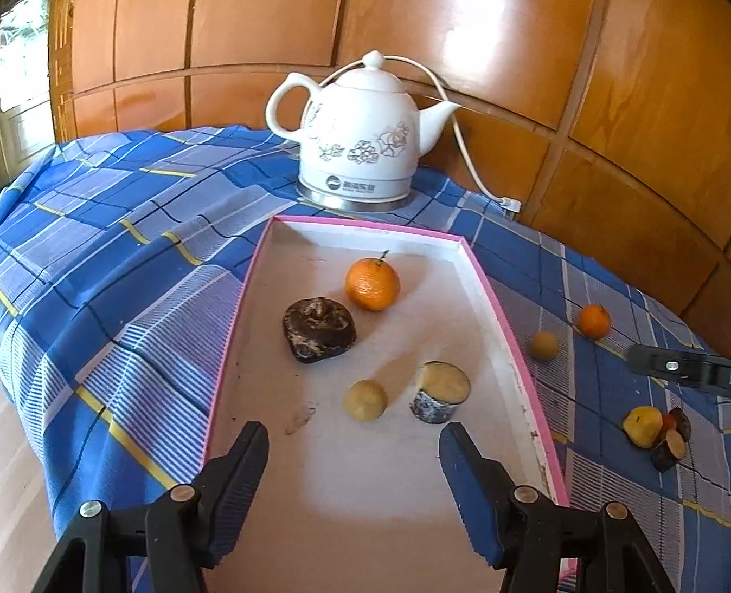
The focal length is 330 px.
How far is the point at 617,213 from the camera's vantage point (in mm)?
421

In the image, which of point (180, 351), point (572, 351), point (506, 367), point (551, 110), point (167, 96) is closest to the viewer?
point (180, 351)

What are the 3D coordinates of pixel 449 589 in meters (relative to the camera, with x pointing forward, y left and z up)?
(0.116, -0.046, -0.146)

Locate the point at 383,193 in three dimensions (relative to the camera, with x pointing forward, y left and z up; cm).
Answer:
(39.1, -2.2, 12.5)

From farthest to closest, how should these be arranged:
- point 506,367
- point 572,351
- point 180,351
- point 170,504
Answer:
1. point 572,351
2. point 506,367
3. point 180,351
4. point 170,504

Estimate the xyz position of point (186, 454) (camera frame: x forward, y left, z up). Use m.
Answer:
(0.149, 0.099, -0.084)

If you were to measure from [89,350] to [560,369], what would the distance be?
15.25 inches

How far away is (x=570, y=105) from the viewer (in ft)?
1.23

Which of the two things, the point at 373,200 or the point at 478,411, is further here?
the point at 373,200

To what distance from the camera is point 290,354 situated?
215 mm

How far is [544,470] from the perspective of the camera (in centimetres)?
15.7

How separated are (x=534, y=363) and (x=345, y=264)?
18.9 cm

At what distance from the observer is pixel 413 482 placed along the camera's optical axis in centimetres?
16.2

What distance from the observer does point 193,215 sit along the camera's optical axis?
33.0 centimetres

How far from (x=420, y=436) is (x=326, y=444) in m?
0.06

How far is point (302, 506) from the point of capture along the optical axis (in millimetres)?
142

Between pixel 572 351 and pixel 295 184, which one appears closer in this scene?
pixel 572 351

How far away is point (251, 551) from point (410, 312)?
0.673 feet

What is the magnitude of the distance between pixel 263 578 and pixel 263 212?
34.4 cm

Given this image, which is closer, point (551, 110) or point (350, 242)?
point (350, 242)

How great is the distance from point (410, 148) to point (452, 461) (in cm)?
35.6

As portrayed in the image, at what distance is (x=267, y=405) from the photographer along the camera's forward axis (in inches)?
7.24

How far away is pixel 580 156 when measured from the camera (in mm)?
411
